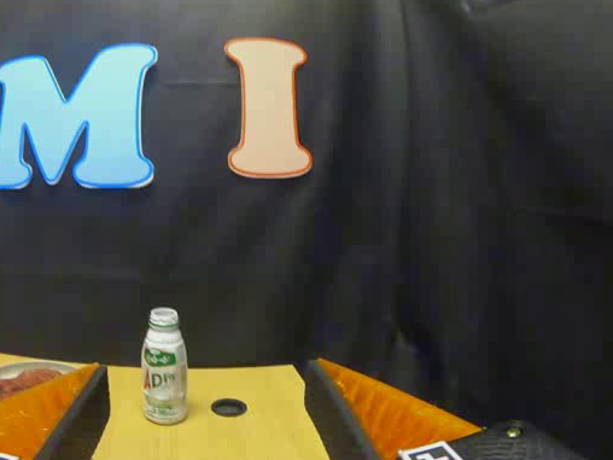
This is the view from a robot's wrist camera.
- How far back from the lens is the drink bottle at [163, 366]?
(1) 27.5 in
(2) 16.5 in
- (2) 16.5 in
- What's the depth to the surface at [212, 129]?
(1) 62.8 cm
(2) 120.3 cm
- (1) 62.8 cm
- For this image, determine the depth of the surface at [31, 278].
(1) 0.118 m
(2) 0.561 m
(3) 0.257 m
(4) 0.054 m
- (2) 0.561 m
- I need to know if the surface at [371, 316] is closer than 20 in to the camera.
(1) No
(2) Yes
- (1) No
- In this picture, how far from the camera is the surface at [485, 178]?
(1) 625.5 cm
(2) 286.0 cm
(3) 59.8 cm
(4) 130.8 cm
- (3) 59.8 cm
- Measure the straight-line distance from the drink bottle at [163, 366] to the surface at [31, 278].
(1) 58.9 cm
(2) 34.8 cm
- (2) 34.8 cm
